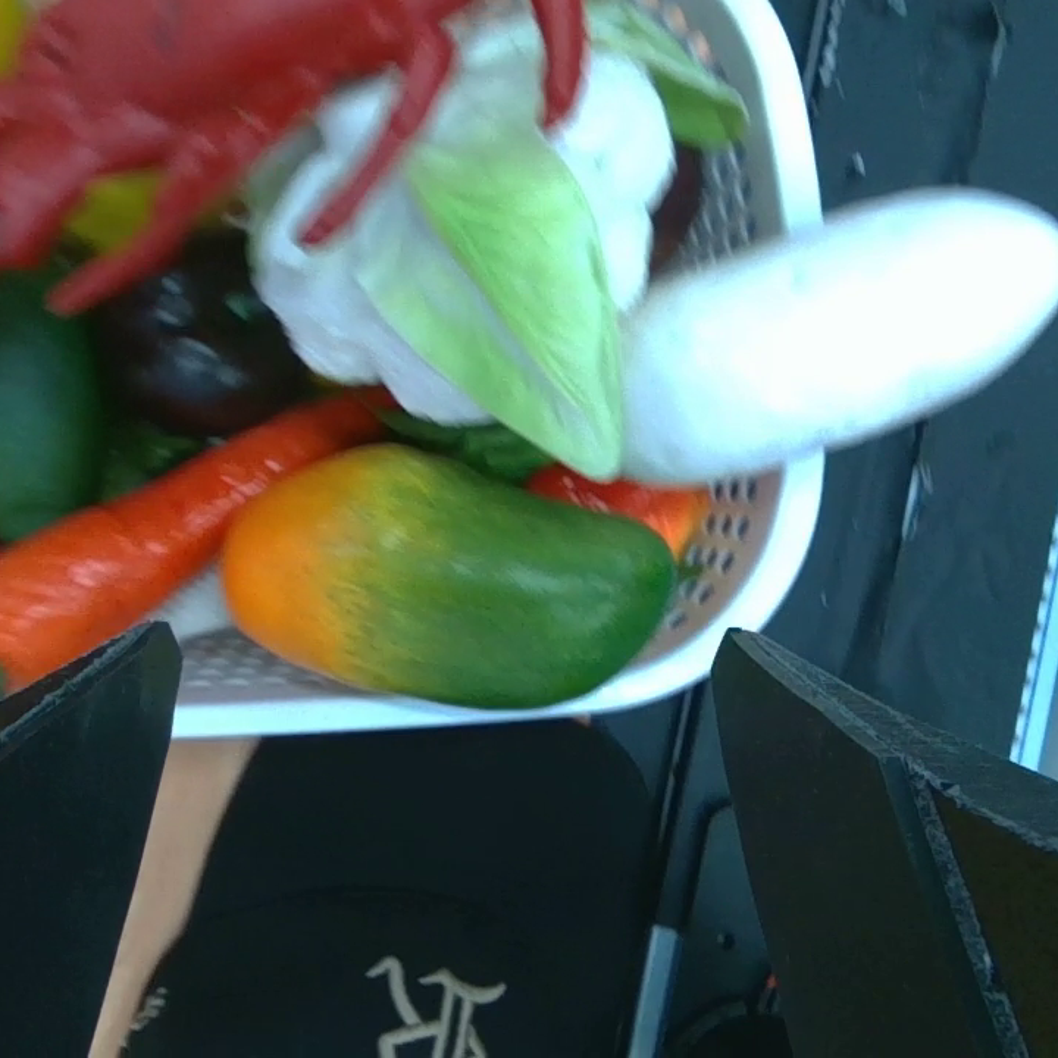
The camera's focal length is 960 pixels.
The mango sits nine inches from the camera.
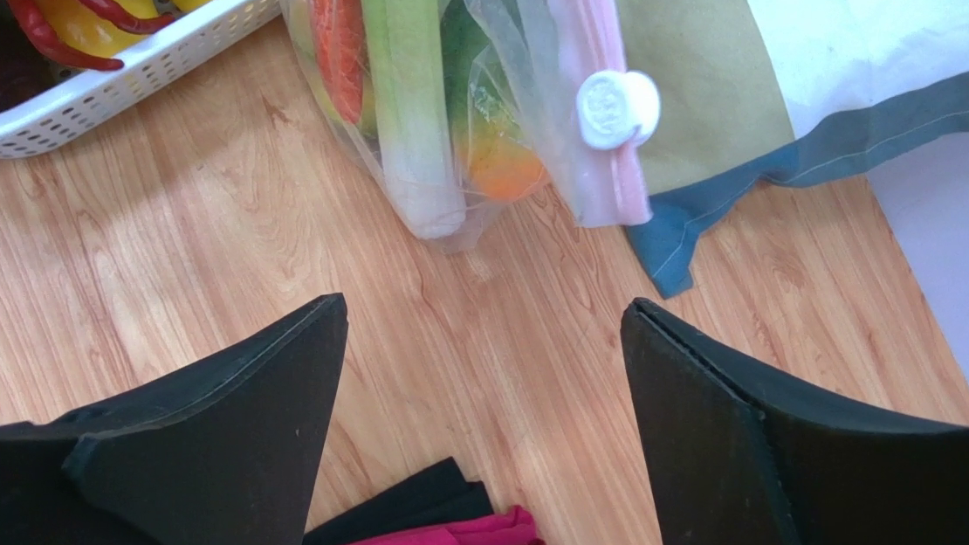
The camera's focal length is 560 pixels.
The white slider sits five inches from the camera.
